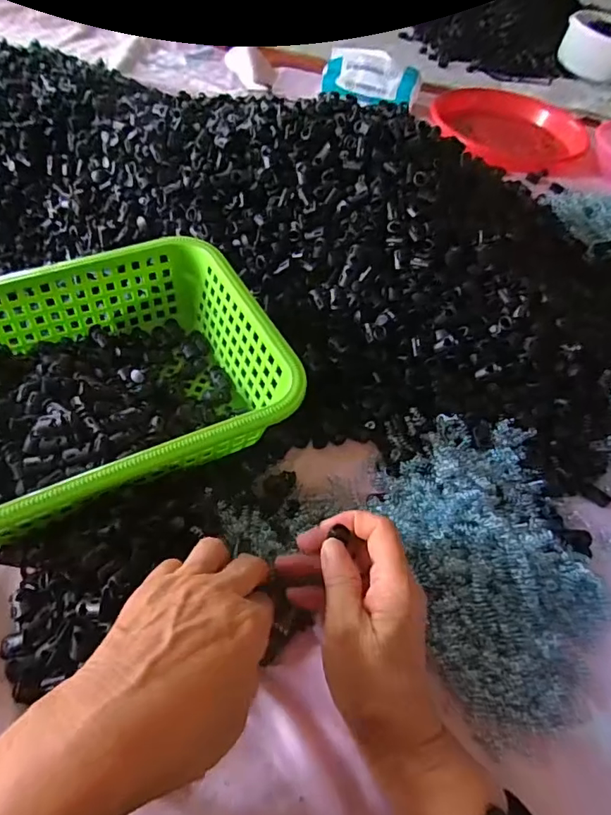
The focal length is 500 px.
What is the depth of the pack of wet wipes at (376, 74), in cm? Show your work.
Endpoints: (322, 71), (420, 83)
Actual span ≈ 16.7 cm
Span in pixels = √((420 - 322)² + (83 - 71)²) = 99 px
Distance = focal length × actual span / span in pixels = 500 × 16.7 / 99 = 84.3 cm
